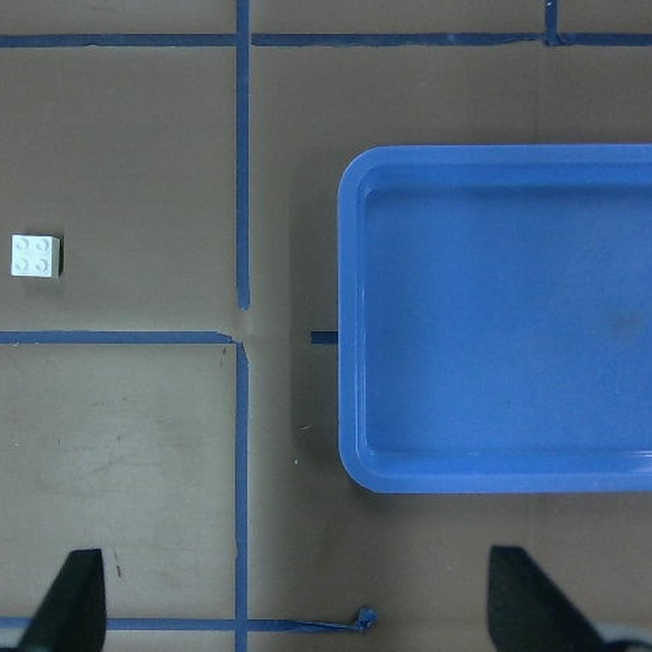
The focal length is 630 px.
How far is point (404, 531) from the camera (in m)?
0.521
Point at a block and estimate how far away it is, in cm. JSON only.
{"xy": [34, 254], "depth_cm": 50.5}
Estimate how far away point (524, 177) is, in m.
0.501
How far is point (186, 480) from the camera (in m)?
0.522
